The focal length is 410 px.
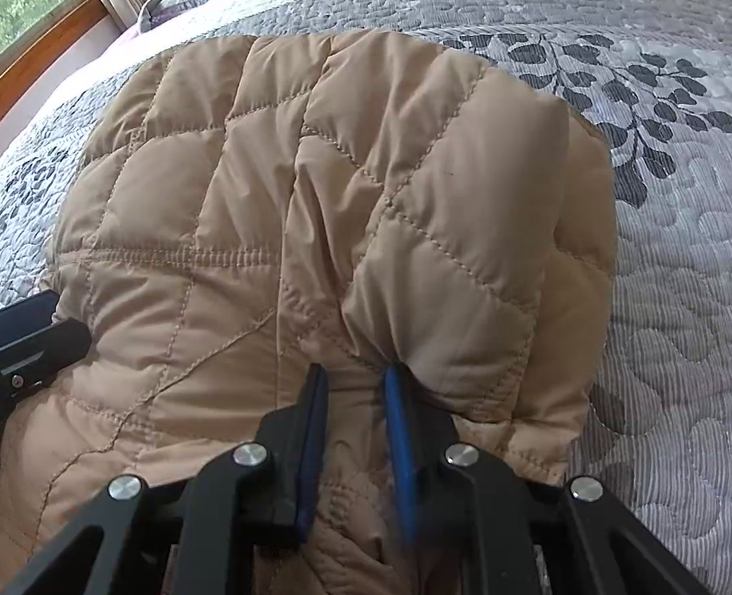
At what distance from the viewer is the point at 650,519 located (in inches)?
3.77

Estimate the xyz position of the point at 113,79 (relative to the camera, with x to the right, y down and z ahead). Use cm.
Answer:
(-37.3, -32.0, 46.0)

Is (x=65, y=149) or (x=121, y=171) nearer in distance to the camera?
(x=121, y=171)

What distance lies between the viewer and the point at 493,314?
10.8 cm

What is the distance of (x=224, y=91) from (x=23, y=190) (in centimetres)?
43.8

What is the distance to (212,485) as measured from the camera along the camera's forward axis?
69 mm

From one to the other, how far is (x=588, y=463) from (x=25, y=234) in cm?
46.9

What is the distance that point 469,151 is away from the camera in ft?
0.35

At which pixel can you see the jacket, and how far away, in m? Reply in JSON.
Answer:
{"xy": [290, 217], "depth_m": 0.127}

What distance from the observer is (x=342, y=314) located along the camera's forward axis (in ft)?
0.41

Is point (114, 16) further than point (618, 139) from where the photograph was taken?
Yes

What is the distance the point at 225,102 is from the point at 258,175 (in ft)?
0.15

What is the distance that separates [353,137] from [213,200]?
0.06m

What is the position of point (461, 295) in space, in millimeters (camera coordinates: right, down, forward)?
(25, 0, 108)

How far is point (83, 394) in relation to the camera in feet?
0.43

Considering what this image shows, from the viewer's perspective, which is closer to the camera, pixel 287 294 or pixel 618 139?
pixel 287 294

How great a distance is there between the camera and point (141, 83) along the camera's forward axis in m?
0.17

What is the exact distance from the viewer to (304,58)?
0.435 ft
